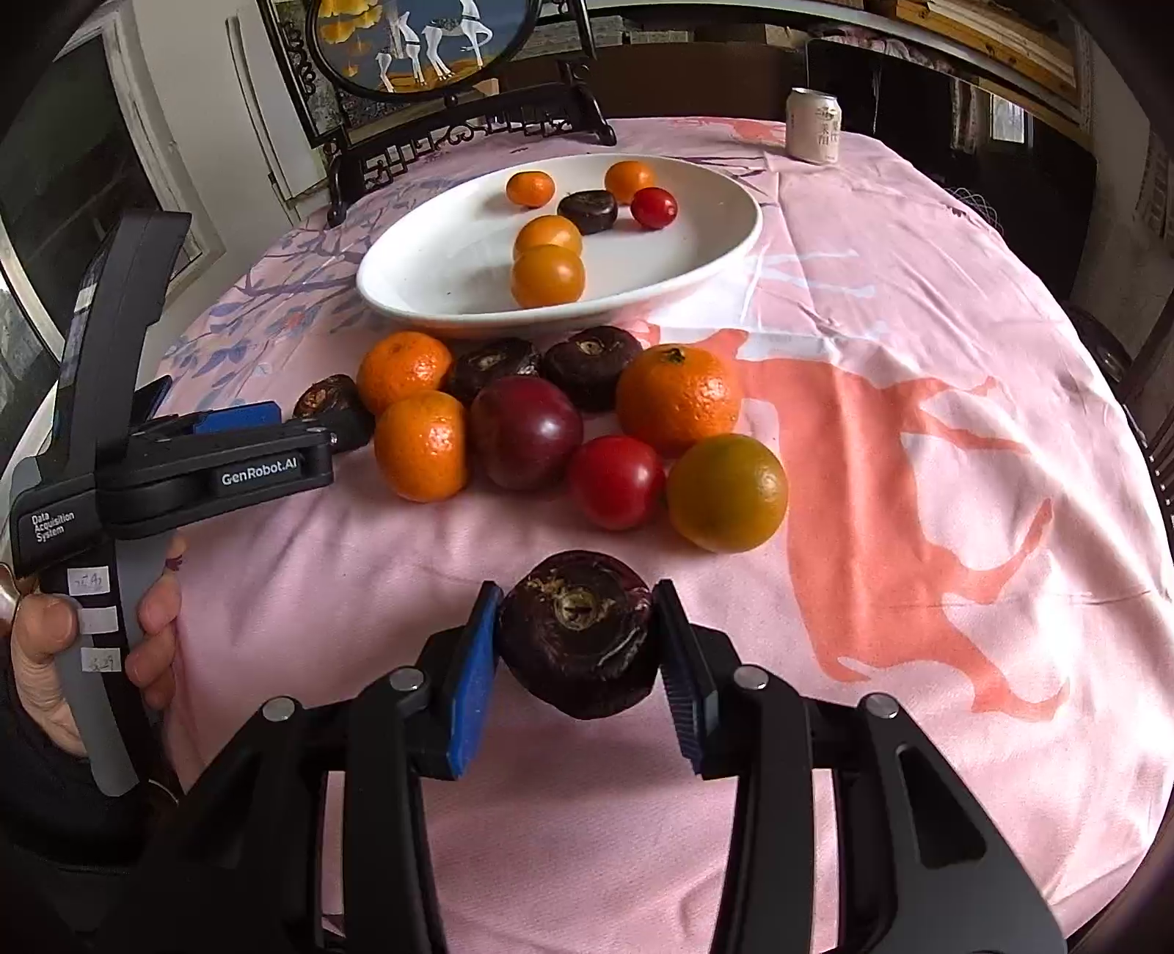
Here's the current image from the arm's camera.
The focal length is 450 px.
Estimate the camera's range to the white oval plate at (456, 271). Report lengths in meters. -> 0.268 m
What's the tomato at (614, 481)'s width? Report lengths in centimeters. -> 2.9 cm
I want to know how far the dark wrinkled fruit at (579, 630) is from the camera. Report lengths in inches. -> 4.1 in
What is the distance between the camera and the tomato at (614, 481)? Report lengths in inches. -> 5.3 in
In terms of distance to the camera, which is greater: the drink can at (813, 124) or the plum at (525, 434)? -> The drink can
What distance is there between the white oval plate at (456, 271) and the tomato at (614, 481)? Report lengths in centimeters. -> 21.4 cm
